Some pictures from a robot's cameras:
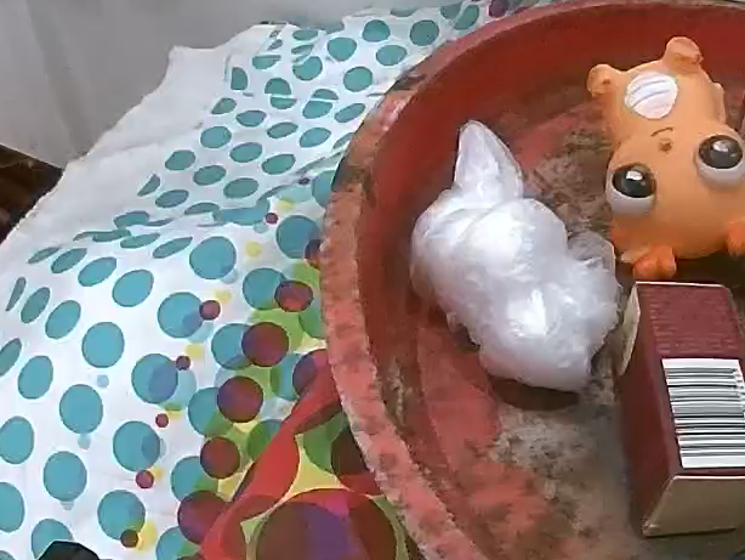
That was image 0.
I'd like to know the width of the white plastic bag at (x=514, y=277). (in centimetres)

About 4.2 centimetres.

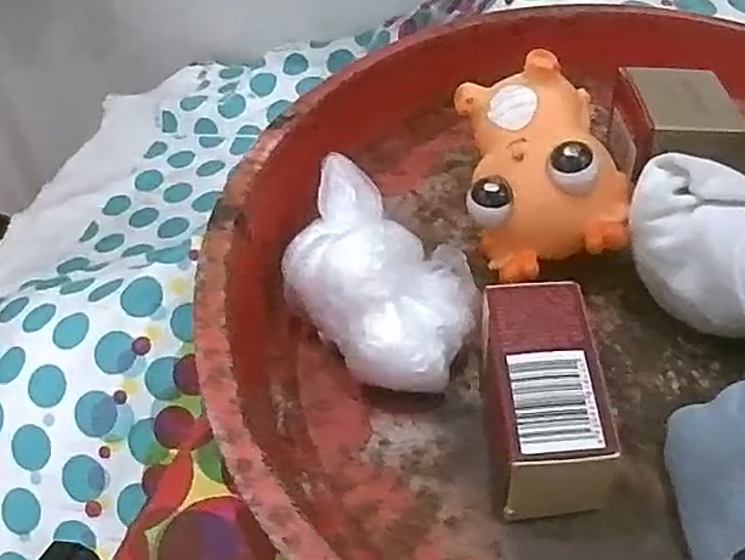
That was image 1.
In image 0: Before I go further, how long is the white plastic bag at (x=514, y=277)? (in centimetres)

6.2 centimetres or so.

